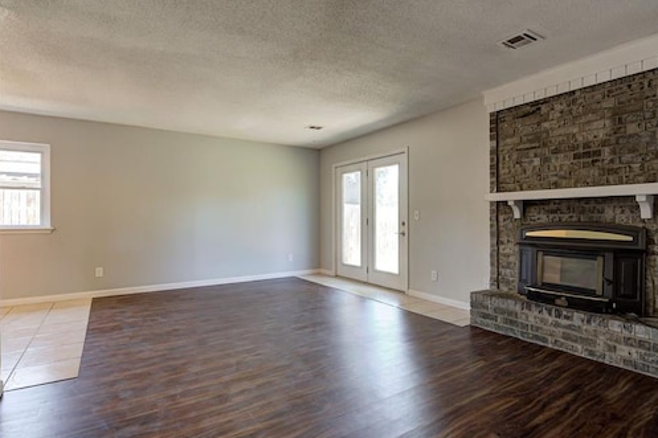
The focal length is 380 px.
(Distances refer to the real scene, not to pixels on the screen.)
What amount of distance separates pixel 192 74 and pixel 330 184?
382 centimetres

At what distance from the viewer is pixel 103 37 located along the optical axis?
289 centimetres

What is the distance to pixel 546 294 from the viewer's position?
346 cm

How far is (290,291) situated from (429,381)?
10.9 feet

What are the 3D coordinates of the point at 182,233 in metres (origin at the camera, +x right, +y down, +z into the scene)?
(-2.31, 0.23, 6.03)

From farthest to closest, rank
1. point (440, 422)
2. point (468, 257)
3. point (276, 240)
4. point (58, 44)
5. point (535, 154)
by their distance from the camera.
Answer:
1. point (276, 240)
2. point (468, 257)
3. point (535, 154)
4. point (58, 44)
5. point (440, 422)

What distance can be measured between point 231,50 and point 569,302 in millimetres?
3586

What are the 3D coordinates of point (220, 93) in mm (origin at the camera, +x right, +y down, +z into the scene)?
(-1164, -1354, 4141)

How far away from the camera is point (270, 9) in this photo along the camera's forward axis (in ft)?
8.21

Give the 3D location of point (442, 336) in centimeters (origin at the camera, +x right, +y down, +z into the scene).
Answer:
(108, 111, 354)

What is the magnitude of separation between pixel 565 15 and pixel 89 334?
478 cm

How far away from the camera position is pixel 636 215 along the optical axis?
3.01 metres

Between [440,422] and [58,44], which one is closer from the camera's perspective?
[440,422]

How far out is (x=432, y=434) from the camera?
6.42 ft

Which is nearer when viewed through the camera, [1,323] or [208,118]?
[1,323]

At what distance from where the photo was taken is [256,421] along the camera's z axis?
213 cm

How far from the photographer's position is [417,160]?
5192 millimetres

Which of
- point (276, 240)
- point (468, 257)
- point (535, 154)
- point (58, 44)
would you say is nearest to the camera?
point (58, 44)

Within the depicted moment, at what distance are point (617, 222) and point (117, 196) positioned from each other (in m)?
5.99

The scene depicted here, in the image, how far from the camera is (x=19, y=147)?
4977mm

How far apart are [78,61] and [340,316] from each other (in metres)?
3.49

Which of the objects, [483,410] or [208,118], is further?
[208,118]

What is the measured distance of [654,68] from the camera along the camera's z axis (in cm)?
290
